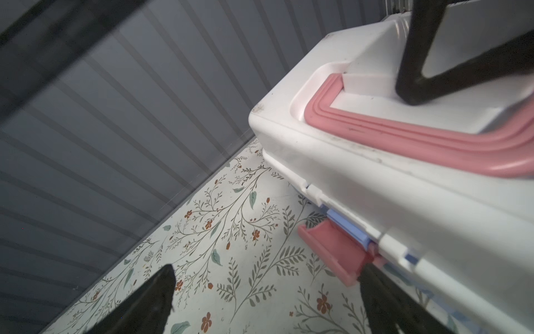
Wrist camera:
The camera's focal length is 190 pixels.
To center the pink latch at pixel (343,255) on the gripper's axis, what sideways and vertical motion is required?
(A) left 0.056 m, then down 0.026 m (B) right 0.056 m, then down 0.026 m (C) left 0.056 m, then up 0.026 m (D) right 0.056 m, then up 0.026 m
B
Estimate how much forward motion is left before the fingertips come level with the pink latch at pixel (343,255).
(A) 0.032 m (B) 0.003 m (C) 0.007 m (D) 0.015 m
A
